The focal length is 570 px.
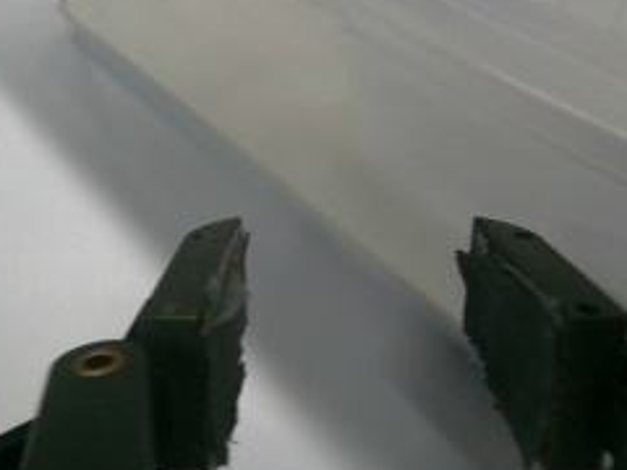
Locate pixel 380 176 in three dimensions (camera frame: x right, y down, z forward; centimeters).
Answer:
(2.0, -1.8, 17.2)

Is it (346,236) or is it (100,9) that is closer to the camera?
(346,236)

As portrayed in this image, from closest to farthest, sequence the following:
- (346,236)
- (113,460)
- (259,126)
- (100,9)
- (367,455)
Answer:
(113,460) → (367,455) → (346,236) → (259,126) → (100,9)

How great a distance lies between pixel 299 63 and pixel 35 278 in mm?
117

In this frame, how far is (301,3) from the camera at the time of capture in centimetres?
22.8

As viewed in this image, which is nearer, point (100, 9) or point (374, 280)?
point (374, 280)

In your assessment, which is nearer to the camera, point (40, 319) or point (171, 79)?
point (40, 319)

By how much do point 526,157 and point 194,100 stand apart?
0.372 feet

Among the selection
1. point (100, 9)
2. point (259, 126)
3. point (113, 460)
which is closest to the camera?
point (113, 460)

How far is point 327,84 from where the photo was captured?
0.650ft

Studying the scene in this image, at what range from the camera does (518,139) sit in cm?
17.8

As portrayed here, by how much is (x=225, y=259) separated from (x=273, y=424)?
0.076 meters

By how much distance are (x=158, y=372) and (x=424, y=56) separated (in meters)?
0.164

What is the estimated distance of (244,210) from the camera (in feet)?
0.626

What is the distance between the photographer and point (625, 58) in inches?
8.12

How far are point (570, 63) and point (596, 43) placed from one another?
1.9cm

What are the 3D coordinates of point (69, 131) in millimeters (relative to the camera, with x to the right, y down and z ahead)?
(-96, -41, 222)

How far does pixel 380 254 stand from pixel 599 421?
8.6cm

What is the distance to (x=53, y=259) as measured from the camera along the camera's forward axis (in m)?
0.188

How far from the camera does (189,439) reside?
0.251ft

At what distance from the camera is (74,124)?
0.224 meters

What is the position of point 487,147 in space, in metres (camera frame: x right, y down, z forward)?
(0.054, -0.028, 0.178)

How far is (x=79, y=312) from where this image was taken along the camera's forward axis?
17.6 centimetres
